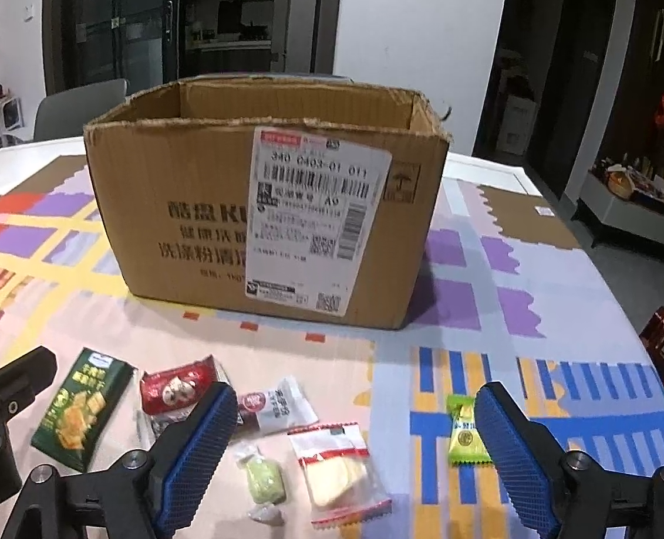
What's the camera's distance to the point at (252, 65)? Approximately 2983 millimetres.
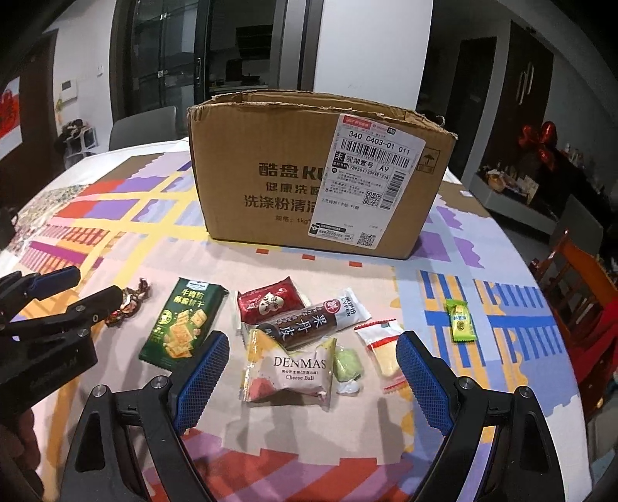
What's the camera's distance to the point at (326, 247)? Approximately 256 millimetres.
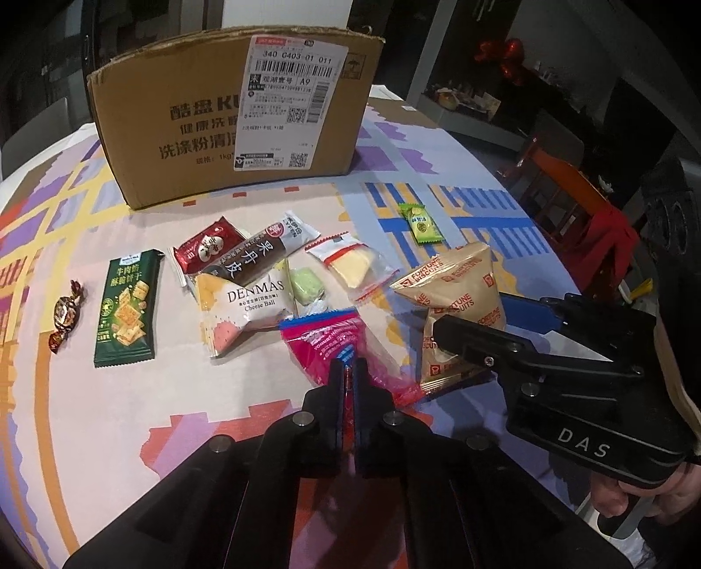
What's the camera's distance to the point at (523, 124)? Approximately 2082 millimetres.
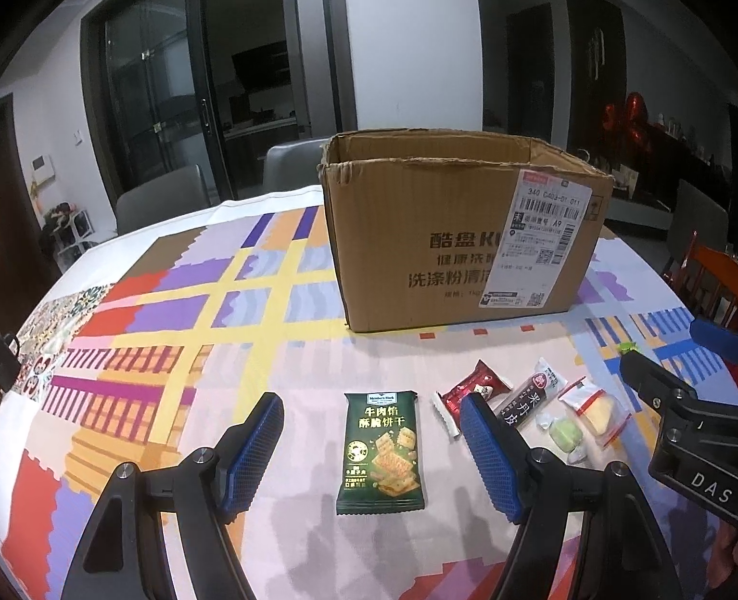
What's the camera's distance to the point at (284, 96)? Approximately 2804 millimetres.
